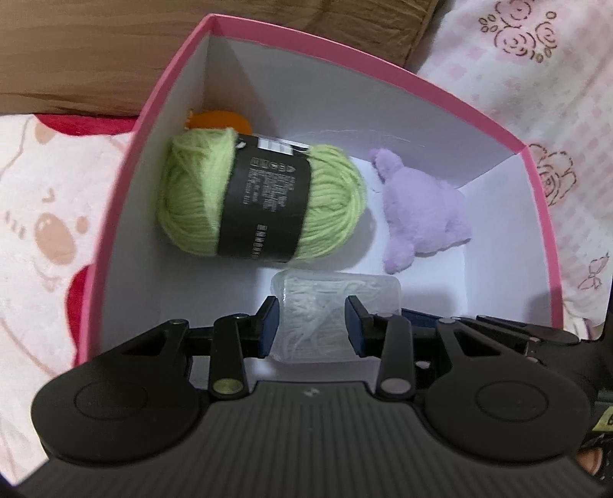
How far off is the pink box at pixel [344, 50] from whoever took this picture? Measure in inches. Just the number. 5.8
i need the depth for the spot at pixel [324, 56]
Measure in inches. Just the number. 6.0
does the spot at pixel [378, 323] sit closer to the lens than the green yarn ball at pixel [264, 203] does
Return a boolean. True
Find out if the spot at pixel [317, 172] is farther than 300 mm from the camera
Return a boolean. False
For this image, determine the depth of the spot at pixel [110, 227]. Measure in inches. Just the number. 3.3
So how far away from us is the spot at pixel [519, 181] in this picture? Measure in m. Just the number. 0.209
